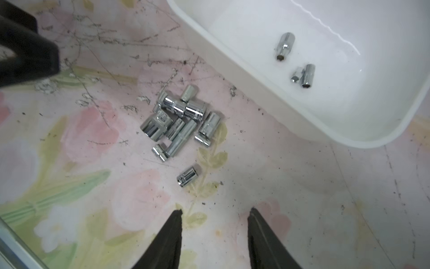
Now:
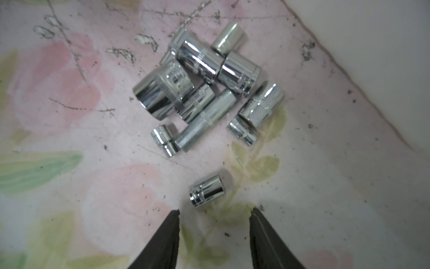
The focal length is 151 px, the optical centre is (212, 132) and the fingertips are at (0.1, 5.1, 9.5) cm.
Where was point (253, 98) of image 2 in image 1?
[205, 122]
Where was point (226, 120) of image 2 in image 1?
[193, 135]
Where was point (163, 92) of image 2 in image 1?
[156, 126]
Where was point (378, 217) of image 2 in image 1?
[288, 176]
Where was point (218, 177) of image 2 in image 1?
[193, 168]
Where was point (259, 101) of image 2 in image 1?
[208, 123]
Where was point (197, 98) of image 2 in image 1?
[175, 126]
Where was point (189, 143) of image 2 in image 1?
[174, 152]
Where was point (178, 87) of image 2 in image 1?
[164, 122]
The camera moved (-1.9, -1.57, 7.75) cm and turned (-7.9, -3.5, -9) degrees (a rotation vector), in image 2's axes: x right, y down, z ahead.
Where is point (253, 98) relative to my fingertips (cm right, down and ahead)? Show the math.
Same point in image 1: (205, 122)
Lens distortion: small
Corrected for the turn = (205, 122) rotated by (7.9, 3.5, 9) degrees = (217, 101)
Disparity in x = 217 - 253 = -36 px
Pixels from centre = 217 - 212 = 5 px
Depth = (focal length × move right - pixels from centre × move ahead) / disparity = (151 × (-1.9) - 5 × 7.75) / (-36) = (-286.9 - 38.75) / (-36) = -325.65 / (-36) = 9.0 cm
Right of the camera ≈ 2.4 cm
Down from the camera ≈ -1.9 cm
Offset = (right, down, depth) - fingertips = (2.4, -1.9, 9.0) - (0.1, 5.1, 9.5) = (2.3, -7.0, -0.5) cm
Would closing now pinch that exact spot? no
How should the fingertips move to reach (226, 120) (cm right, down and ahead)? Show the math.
Same point in image 1: (193, 135)
Lens distortion: small
Corrected for the turn = (193, 135) rotated by (7.9, 3.5, 9) degrees = (204, 112)
Disparity in x = 204 - 226 = -22 px
Pixels from centre = 204 - 212 = -8 px
Depth = (focal length × move right - pixels from centre × move ahead) / disparity = (151 × (-1.9) - (-8) × 7.75) / (-22) = (-286.9 - (-62)) / (-22) = -224.9 / (-22) = 10.2 cm
Right of the camera = (x - centre x) × depth / focal length = (226 - 212) × 10.2 / 151 = 0.9 cm
Down from the camera = (y - centre y) × depth / focal length = (120 - 132) × 10.2 / 151 = -0.8 cm
Offset = (right, down, depth) - fingertips = (0.9, -0.8, 10.2) - (0.1, 5.1, 9.5) = (0.8, -5.9, 0.7) cm
Would closing now pinch that exact spot? no
